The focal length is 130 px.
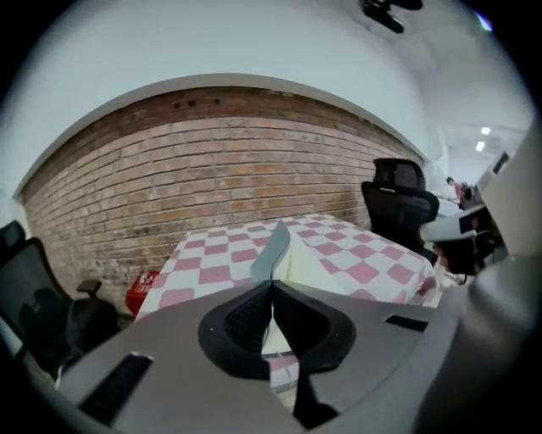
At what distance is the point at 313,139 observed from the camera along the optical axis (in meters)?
0.639

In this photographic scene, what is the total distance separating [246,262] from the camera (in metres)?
0.351

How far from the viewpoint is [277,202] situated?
0.676 m

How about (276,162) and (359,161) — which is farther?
(359,161)

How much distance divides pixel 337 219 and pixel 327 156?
0.383 meters

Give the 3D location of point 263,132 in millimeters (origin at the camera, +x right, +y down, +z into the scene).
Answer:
(-31, -421, 557)

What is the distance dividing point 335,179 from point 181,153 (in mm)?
870

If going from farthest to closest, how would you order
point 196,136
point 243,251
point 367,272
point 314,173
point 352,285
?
point 314,173 → point 196,136 → point 243,251 → point 367,272 → point 352,285

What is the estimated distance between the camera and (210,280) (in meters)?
0.280

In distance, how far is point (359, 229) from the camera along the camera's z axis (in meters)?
0.515

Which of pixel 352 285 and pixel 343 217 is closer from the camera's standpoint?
pixel 352 285

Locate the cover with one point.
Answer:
[277,245]

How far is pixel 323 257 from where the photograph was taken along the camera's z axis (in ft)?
1.157

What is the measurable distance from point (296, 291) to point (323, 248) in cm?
35.3

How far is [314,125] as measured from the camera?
615 mm

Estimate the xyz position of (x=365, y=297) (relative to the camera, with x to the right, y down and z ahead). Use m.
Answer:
(0.197, 0.163, 0.203)

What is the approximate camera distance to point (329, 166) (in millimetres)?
717

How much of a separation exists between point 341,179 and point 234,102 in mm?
770
